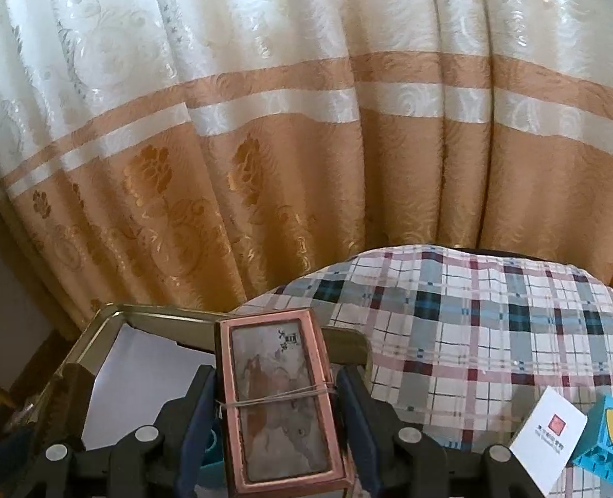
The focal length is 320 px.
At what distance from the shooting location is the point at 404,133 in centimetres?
29.4

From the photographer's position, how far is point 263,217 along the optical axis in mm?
400

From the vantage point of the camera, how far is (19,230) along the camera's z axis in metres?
0.611

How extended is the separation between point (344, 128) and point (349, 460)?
285mm

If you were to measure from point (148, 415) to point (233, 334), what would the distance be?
121 millimetres

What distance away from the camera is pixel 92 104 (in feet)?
1.112

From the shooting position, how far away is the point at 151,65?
1.188 ft

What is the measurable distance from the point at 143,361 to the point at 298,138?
31.0 cm

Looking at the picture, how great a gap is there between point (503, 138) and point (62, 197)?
0.793 metres

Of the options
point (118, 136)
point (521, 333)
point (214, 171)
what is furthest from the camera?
point (118, 136)

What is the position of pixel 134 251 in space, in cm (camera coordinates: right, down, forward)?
(-34.0, -0.3, 56.6)

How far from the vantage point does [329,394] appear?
102 mm

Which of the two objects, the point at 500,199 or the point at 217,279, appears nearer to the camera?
the point at 500,199

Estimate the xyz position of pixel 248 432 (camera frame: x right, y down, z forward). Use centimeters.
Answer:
(-1.8, 6.0, 9.0)

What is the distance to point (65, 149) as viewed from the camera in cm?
41.7

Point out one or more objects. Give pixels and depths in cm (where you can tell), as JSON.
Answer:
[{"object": "white card", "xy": [547, 439]}, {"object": "pink-framed rectangular case", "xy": [280, 401], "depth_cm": 9.9}, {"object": "curtain", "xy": [272, 143], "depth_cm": 39.6}]

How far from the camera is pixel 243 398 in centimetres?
9.9

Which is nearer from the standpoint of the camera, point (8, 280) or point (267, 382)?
point (267, 382)
